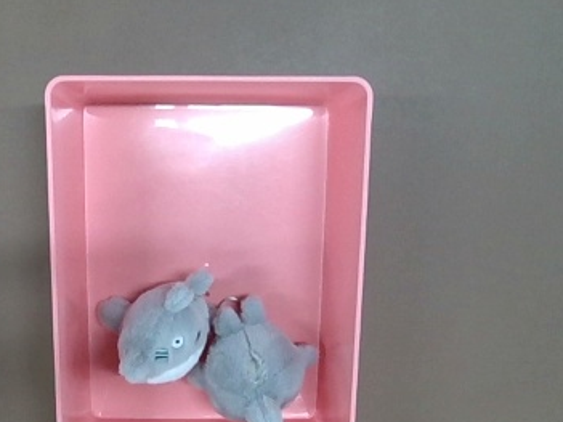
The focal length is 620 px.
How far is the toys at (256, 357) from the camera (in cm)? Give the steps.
Physical span ≈ 8.9 cm
Opposite edges: (228, 416), (272, 324)
Apparent span = √((272 - 228)² + (416 - 324)²) = 102 px
Distance from the camera = focal length × physical span / apparent span = 620 × 8.9 / 102 = 54.1 cm
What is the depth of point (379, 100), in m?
0.550
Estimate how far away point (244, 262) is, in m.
0.577
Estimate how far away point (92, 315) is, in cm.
59.0
